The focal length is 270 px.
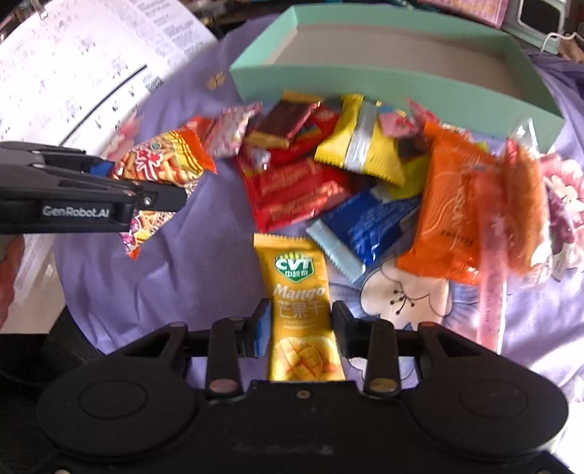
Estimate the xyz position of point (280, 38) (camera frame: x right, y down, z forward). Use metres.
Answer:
(-0.034, -0.319, 0.339)

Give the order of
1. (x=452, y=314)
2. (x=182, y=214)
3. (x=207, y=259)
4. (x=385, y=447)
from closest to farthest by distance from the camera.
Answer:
(x=385, y=447) < (x=452, y=314) < (x=207, y=259) < (x=182, y=214)

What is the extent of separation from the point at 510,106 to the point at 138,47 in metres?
0.69

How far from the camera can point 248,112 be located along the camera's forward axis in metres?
0.26

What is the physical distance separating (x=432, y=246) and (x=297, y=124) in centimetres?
15.4

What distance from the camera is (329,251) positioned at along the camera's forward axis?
0.20 meters

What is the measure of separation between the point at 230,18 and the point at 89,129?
444 mm

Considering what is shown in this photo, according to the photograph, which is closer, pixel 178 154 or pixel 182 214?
pixel 178 154

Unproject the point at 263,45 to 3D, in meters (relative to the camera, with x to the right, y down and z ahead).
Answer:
(-0.053, -0.273, 0.303)

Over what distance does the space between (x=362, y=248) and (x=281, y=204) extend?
0.243 feet

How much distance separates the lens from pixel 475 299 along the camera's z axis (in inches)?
6.61

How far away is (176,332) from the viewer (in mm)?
80

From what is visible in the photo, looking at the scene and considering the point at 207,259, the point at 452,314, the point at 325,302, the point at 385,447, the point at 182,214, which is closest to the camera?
the point at 385,447

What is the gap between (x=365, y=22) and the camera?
1.101ft

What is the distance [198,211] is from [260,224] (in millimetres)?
69

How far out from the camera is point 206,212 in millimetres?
236

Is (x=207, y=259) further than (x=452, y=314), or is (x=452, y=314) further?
(x=207, y=259)

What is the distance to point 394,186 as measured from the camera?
20.1cm

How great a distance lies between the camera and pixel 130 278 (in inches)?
8.51

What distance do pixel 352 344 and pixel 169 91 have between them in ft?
1.52

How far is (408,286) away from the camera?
0.18 m

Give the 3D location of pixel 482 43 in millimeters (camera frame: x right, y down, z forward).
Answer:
(301, -329, 281)
